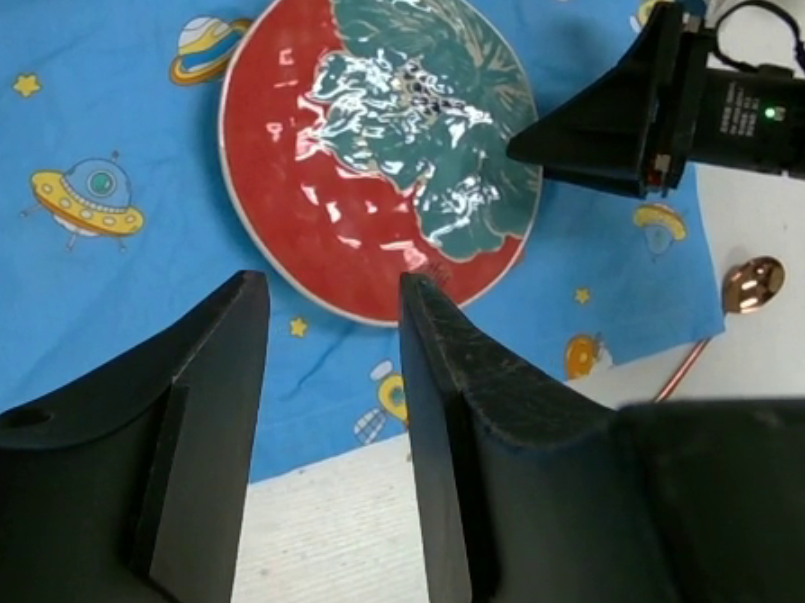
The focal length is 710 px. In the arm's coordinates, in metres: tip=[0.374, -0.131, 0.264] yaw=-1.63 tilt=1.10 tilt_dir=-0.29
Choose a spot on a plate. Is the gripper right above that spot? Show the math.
Plate: pixel (373, 107)
Where the gripper would land: (152, 306)
Error right in the image ≈ 0.124 m
Error up in the image ≈ 0.122 m
Image right, in the arm's axes = (cos(yaw), sin(yaw)) = (cos(-1.63), sin(-1.63)) = (-0.059, -0.998)
Image up, in the arm's axes = (-sin(yaw), cos(yaw)) = (0.998, -0.059)
Move = error right × image right + error up × image up = 0.124 × (-0.059, -0.998) + 0.122 × (0.998, -0.059) = (0.114, -0.131) m
New position = tip + move = (0.374, -0.131) + (0.114, -0.131) = (0.488, -0.262) m
Distance to move = √(0.114² + (-0.131)²) = 0.174 m
Lined up (within 0.02 m)? 0.174 ≥ 0.02, so no
